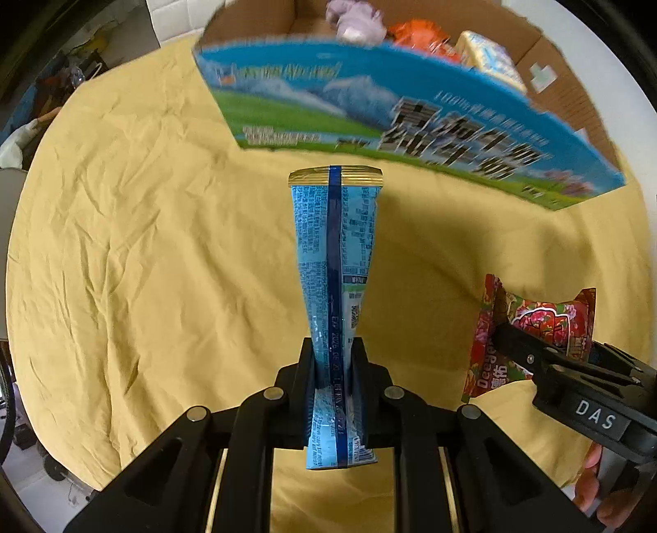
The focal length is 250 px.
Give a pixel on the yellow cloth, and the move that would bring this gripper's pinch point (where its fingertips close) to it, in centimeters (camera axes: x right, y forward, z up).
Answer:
(143, 267), offset (-12.9, 1.5, 4.0)

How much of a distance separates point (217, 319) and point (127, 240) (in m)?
0.100

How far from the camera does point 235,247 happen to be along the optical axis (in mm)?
149

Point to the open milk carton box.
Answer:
(410, 119)

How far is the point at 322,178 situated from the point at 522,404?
0.231 m

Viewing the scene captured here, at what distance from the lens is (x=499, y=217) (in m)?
0.160

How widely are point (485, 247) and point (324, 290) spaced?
133 mm

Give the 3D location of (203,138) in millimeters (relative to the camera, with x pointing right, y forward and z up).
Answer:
(-94, 159, 106)

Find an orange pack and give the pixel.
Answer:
[418,35]

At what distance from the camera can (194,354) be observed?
140 mm

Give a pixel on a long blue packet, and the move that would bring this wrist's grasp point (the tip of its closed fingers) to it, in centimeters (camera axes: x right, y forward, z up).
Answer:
(335, 245), offset (0.4, -3.3, 4.6)

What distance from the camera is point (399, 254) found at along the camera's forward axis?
0.506 feet

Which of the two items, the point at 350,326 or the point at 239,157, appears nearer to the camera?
the point at 350,326

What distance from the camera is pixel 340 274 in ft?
0.321

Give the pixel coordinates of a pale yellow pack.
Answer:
(488,57)

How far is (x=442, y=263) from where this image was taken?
154 mm

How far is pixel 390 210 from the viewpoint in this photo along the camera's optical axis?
157 mm

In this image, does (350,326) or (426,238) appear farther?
(426,238)

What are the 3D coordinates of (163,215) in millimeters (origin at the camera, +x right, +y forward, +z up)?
(-116, 150, 43)

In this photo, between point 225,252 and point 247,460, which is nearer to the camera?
point 247,460

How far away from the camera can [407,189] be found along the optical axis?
6.26 inches

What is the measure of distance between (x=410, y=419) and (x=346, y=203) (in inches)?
3.14
